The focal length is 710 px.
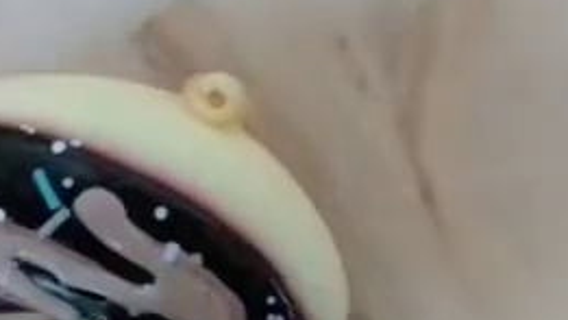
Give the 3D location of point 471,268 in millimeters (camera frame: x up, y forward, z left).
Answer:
(-19, 128, -32)

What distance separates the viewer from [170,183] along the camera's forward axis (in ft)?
0.279

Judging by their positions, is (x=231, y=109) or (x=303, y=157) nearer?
(x=231, y=109)

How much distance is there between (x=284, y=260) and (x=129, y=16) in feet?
0.171

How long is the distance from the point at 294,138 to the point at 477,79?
3.0 cm

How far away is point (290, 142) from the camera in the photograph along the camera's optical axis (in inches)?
4.81

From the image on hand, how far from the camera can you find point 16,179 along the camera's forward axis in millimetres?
82

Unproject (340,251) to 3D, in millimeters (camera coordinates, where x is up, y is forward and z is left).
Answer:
(-16, 125, -9)

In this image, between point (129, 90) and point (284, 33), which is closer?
point (129, 90)

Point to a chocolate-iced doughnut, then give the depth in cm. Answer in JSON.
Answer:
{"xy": [72, 275], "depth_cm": 8.2}

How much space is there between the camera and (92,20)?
11.7 cm

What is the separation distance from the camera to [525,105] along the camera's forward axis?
12.5 centimetres

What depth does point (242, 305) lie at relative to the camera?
0.280 ft

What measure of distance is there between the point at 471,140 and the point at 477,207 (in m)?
0.012

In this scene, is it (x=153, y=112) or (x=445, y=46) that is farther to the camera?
(x=445, y=46)

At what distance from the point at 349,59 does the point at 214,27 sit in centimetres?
2.3

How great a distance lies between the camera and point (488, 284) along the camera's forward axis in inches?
5.06

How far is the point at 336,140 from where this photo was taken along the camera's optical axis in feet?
0.403
